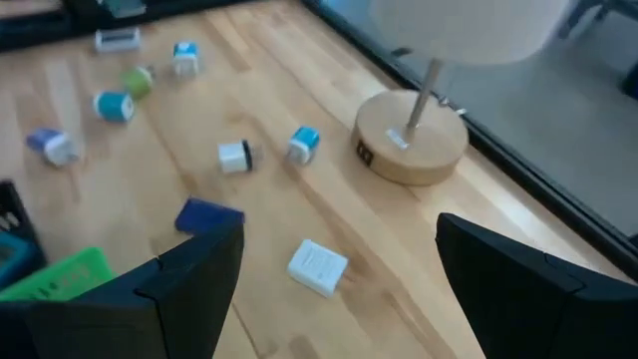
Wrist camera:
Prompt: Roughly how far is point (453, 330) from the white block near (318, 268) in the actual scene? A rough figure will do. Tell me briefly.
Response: 135 millimetres or so.

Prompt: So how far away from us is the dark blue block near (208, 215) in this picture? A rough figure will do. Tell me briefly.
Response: I'd say 326 millimetres.

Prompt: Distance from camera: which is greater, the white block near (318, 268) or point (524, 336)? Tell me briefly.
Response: The white block near (318, 268) is farther.

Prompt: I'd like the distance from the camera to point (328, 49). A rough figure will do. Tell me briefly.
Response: I'd say 557 millimetres.

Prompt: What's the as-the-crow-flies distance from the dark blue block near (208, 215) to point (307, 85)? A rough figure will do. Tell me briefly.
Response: Looks like 261 millimetres.

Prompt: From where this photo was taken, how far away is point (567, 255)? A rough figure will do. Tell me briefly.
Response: Roughly 349 millimetres from the viewpoint.

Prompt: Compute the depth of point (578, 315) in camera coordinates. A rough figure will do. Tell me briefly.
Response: It's about 57 millimetres away.

